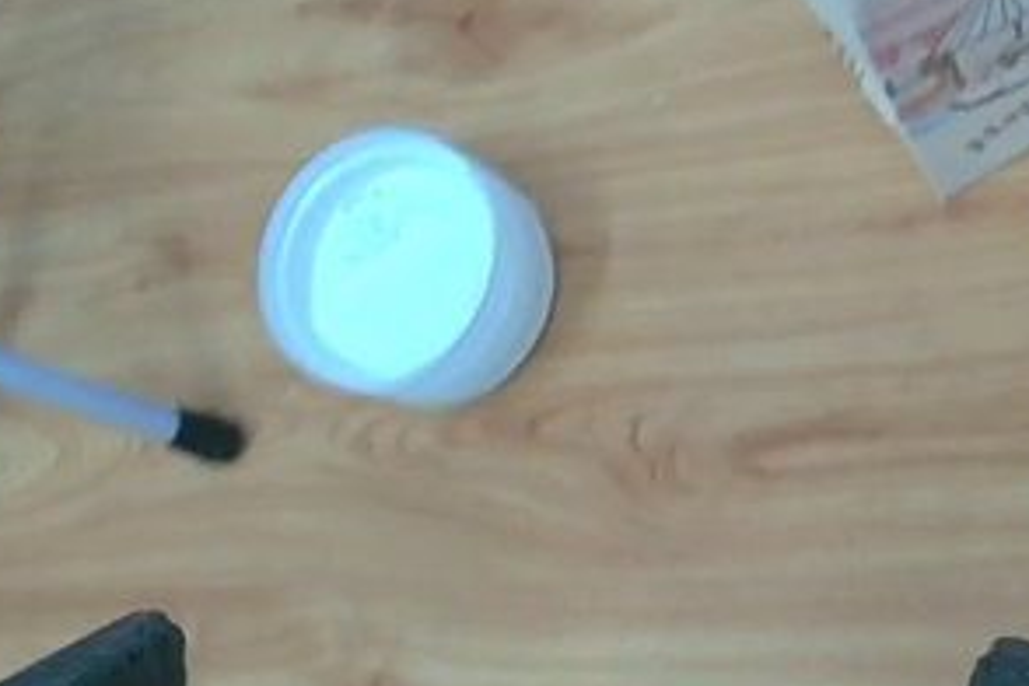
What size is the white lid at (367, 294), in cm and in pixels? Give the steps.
True size ≈ 9.3 cm
Edge pixels: (337, 386), (421, 134)
Size in pixels = √((421 - 337)² + (386 - 134)²) = 266 px
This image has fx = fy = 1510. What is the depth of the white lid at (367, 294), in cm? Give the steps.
Distance from the camera = focal length · true size / size in pixels = 1510 · 9.3 / 266 = 52.8 cm
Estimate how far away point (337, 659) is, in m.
0.557
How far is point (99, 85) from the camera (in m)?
0.692
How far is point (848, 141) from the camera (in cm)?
52.9
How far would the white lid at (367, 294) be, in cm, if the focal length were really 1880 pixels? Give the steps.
Distance from the camera = focal length · true size / size in pixels = 1880 · 9.3 / 266 = 65.7 cm
